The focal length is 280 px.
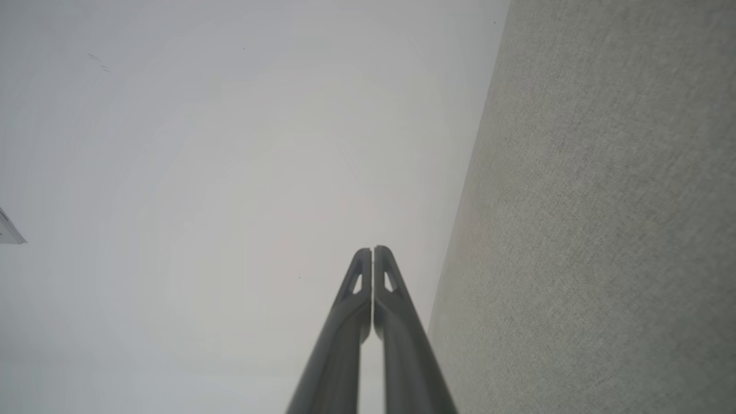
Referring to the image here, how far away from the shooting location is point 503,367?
260mm

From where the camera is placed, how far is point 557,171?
19.7 centimetres

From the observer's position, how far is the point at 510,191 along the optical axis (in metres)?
0.261

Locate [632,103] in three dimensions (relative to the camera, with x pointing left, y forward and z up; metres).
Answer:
(-0.136, 0.141, 0.053)

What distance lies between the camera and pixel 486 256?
305 millimetres

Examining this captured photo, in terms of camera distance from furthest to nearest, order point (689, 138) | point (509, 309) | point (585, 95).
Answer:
point (509, 309)
point (585, 95)
point (689, 138)

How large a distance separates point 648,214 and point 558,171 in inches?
2.78

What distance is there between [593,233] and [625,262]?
0.080 ft

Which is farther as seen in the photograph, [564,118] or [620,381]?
[564,118]

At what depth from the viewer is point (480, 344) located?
309 millimetres

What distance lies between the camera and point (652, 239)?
5.13 inches

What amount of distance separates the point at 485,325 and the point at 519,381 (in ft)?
0.229

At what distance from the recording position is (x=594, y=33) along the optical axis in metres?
0.168

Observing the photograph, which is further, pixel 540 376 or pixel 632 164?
pixel 540 376

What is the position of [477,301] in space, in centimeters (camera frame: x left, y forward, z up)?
(-12.4, 32.2, -10.7)

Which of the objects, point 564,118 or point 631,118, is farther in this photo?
point 564,118

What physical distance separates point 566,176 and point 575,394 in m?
0.139

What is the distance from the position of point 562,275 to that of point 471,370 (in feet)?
0.671

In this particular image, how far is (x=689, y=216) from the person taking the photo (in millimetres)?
115

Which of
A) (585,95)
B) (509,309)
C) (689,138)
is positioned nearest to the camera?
(689,138)

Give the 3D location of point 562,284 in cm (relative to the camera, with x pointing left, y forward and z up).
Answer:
(-13.0, 18.9, -5.2)

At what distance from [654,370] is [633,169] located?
97 mm

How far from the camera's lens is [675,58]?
11.9 centimetres
